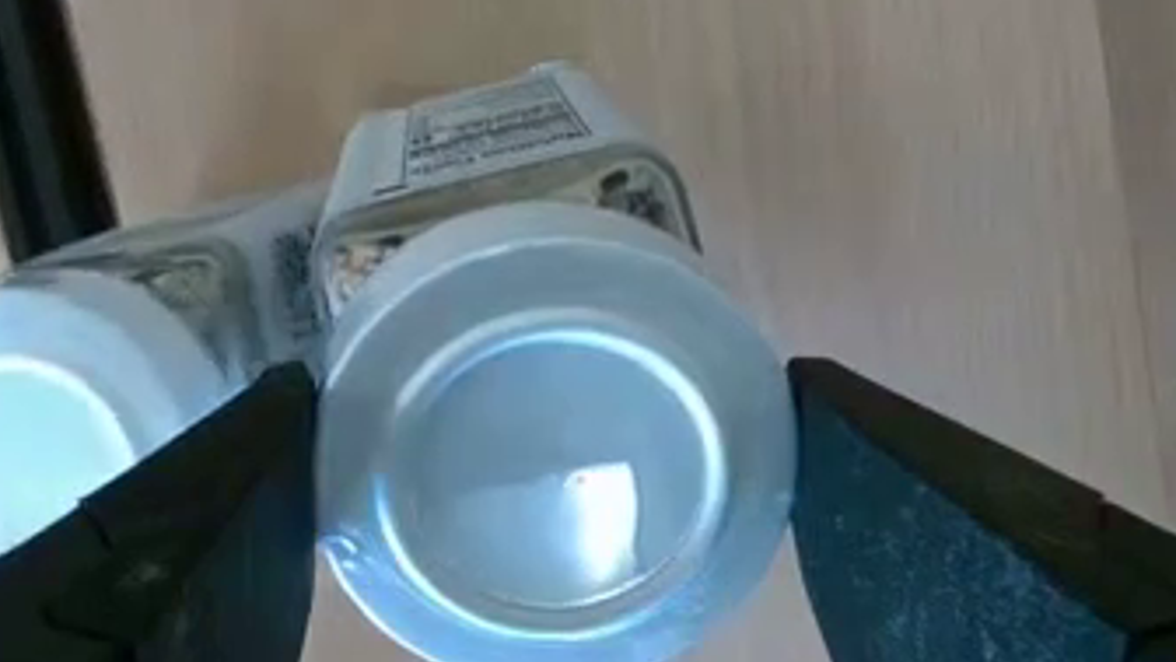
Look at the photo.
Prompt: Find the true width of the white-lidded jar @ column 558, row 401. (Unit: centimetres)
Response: 4.3 cm

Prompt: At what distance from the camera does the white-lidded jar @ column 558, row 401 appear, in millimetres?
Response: 94 mm

